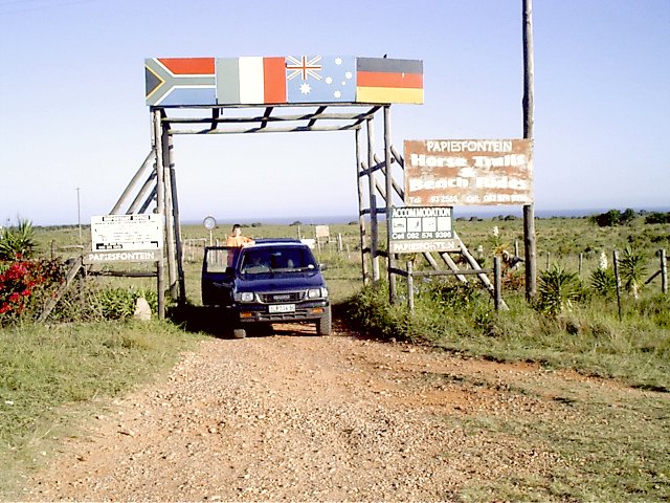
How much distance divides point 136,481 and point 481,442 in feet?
10.0

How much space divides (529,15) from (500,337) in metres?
6.44

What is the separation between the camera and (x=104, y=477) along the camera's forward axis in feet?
19.6

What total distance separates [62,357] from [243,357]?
276cm

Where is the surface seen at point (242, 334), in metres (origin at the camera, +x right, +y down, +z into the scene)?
(-1.70, 1.52, 13.14)

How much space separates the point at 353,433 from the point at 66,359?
4.51 m

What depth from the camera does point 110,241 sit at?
13.5m

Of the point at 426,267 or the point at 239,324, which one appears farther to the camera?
the point at 426,267

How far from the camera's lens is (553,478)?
5.54m

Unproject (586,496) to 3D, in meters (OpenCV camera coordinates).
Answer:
(1.80, 1.75, 5.13)

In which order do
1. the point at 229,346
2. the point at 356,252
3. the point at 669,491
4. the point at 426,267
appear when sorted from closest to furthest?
the point at 669,491, the point at 229,346, the point at 426,267, the point at 356,252

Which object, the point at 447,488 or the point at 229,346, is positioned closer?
the point at 447,488

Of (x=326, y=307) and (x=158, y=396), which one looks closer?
(x=158, y=396)

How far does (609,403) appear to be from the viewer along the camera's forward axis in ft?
25.1

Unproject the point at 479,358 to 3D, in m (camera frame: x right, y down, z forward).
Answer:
(2.13, 1.58, 10.54)

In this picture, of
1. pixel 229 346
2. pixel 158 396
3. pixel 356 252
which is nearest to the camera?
pixel 158 396

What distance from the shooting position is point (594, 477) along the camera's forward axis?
5.50 metres

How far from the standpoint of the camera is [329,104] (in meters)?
14.7

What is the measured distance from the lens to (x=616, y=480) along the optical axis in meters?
5.42

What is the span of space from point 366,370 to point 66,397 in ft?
13.4

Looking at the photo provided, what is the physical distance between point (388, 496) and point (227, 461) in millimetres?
1622

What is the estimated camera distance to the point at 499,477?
222 inches

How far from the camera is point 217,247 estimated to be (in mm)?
16234
